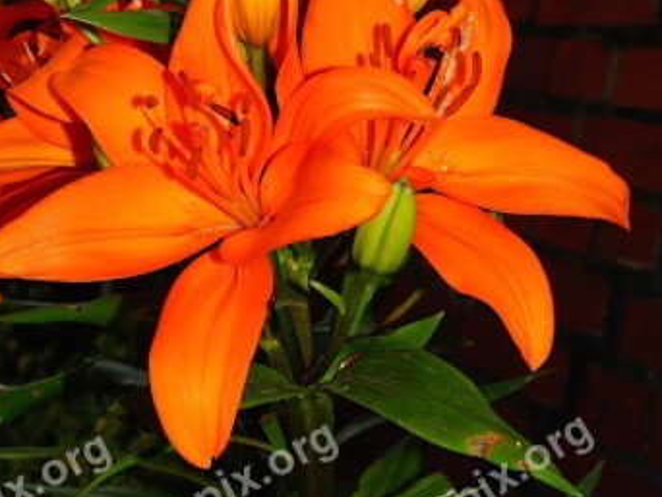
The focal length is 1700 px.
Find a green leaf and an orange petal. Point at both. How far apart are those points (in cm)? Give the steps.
Green leaf: pixel (438, 409), depth ≈ 50.3 cm
Orange petal: pixel (105, 229), depth ≈ 48.9 cm
Difference in the image plane ≈ 11.2 cm
Depth difference = 50.3 − 48.9 = 1.4 cm
Straight-line distance = √(difference in the image plane² + depth difference²) = √(11.2² + 1.4²) = 11.3 cm
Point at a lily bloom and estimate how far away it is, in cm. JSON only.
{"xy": [196, 204], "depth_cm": 51.8}
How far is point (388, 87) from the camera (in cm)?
47.7
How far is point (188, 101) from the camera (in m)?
0.516
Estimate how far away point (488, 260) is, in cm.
49.1
